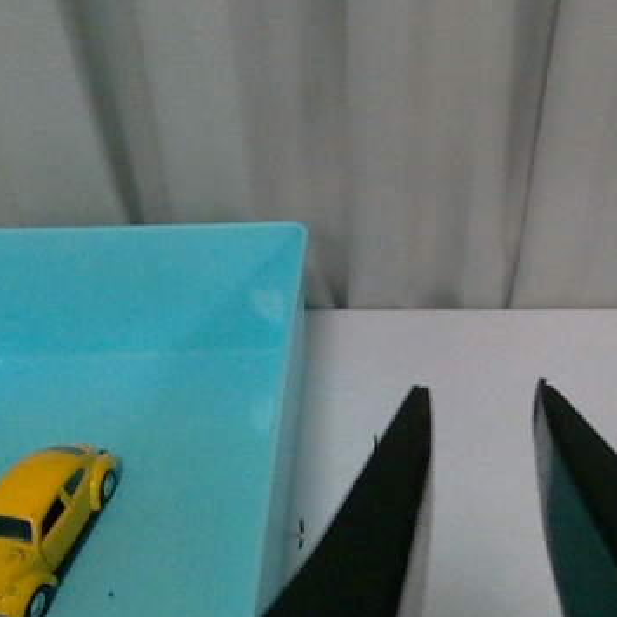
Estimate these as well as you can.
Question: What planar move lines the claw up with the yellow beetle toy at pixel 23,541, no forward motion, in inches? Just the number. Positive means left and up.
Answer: (+7.5, -8.5)

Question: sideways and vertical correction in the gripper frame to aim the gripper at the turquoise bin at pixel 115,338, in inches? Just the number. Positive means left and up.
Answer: (+8.4, -9.1)

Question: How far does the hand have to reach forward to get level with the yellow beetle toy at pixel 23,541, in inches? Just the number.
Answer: 5.3

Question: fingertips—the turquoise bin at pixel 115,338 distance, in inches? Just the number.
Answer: 17.4

